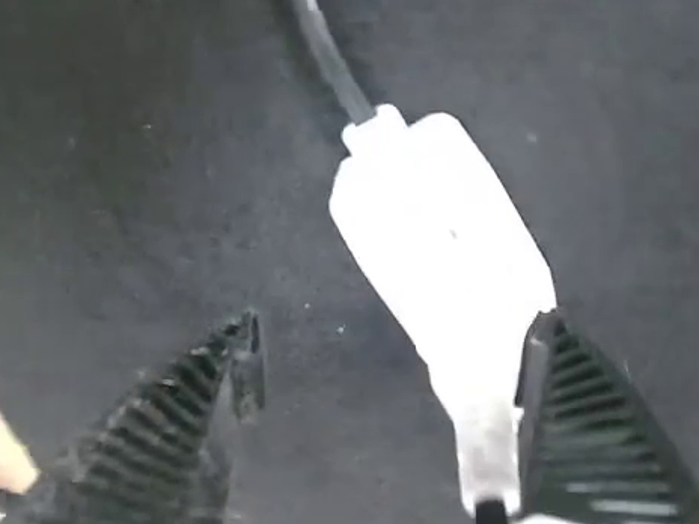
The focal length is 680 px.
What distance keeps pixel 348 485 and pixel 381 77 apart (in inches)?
4.95

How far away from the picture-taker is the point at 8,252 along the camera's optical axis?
172 millimetres

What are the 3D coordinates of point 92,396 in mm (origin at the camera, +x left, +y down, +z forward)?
(75, 39, 198)

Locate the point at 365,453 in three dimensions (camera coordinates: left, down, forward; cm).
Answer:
(-0.4, 5.5, 19.9)

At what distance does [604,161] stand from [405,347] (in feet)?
0.21

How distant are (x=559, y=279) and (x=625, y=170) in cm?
2.9

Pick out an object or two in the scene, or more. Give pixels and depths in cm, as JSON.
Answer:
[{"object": "table", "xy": [65, 116], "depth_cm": 14.8}, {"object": "plug", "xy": [448, 244], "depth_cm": 14.5}]

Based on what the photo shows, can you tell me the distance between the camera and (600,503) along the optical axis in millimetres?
85

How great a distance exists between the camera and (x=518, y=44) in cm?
13.1

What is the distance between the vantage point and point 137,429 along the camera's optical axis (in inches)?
3.77

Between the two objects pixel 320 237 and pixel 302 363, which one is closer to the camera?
pixel 320 237

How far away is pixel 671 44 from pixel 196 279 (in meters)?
0.12

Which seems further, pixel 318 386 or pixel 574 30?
pixel 318 386

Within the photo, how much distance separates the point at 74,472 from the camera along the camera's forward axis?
0.09m

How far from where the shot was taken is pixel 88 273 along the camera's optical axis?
0.17 m

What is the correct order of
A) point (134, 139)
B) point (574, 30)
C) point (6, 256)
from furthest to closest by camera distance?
point (6, 256) > point (134, 139) > point (574, 30)

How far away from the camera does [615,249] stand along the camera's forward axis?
154mm

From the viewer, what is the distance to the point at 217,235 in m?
0.16
